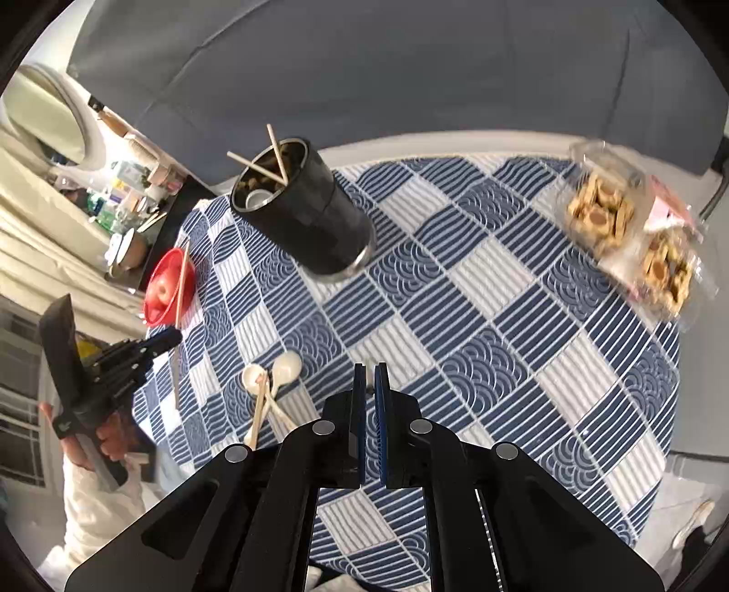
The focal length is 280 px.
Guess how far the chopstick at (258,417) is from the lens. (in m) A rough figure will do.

0.34 meters

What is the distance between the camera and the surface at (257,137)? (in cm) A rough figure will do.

47 centimeters

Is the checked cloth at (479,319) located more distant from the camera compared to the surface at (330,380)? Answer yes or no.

No

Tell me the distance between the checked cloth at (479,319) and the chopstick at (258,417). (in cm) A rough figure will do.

30 centimeters

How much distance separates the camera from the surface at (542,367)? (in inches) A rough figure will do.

9 inches

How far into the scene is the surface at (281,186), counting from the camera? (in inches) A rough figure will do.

12 inches

